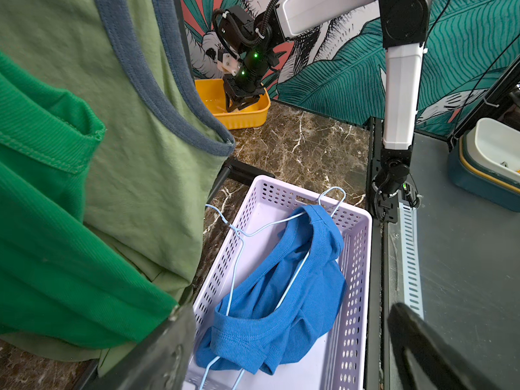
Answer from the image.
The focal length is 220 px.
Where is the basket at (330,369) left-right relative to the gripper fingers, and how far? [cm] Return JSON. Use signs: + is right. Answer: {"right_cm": 6.9}
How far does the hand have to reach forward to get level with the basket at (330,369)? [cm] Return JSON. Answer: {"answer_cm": 13.5}
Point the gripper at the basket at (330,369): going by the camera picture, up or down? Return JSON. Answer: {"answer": "down"}
